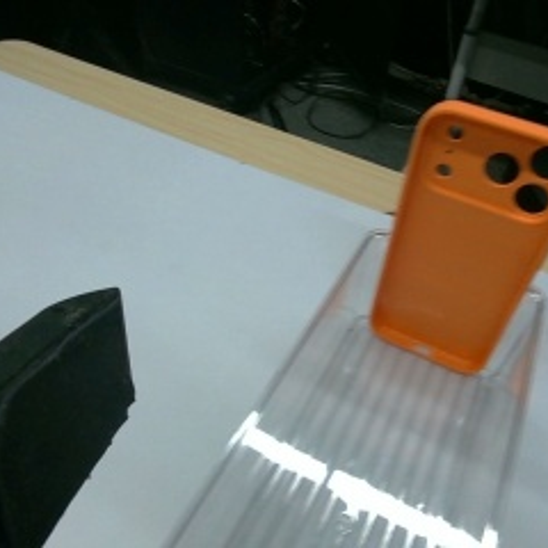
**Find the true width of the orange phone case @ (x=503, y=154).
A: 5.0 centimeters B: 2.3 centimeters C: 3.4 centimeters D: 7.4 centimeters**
D

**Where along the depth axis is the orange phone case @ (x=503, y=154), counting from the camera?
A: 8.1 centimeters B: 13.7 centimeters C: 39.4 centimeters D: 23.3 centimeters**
D

